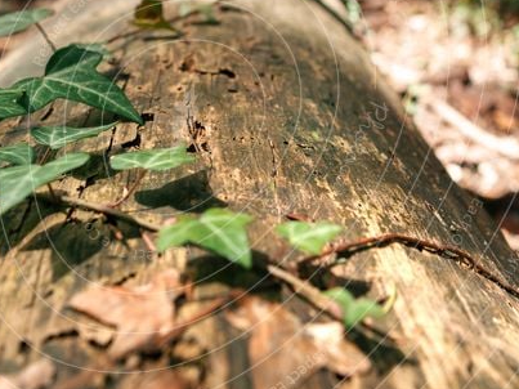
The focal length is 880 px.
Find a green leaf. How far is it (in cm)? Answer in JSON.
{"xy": [80, 93], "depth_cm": 46.8}
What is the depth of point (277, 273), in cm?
36.2
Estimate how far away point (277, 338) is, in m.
0.34
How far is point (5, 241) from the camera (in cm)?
39.6
